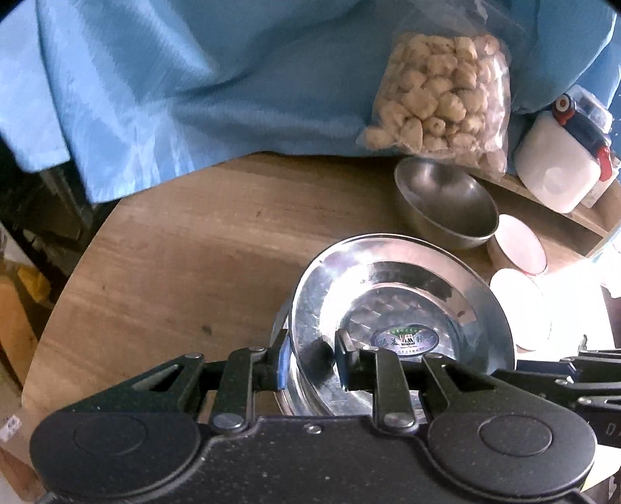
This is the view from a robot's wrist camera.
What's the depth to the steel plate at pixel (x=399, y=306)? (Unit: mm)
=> Approximately 184 mm.
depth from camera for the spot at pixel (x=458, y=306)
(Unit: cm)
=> It's roughly 18.6 cm from the lens.
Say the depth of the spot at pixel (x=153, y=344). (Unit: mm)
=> It's 198 mm away.
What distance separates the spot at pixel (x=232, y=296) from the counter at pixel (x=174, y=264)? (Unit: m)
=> Straight line: 0.065 m.
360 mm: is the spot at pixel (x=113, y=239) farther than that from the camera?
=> no
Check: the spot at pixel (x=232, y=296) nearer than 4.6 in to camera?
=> no
